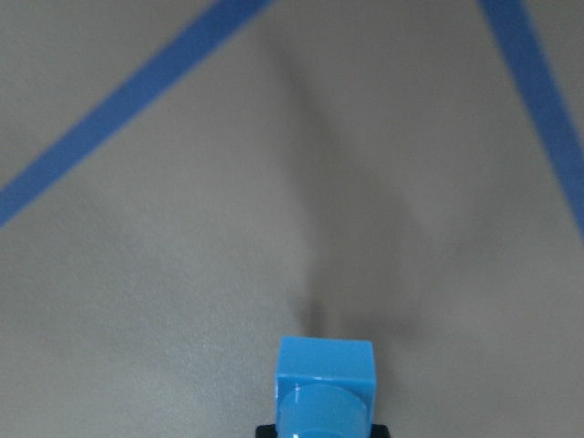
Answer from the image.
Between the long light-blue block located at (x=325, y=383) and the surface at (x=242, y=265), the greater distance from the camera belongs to the surface at (x=242, y=265).
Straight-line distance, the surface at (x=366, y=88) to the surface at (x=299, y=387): 4 in.
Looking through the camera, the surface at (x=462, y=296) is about 6 in away.
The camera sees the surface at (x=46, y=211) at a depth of 7 in.
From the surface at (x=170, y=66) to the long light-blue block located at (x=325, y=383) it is 5 in.
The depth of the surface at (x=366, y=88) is 5 in.
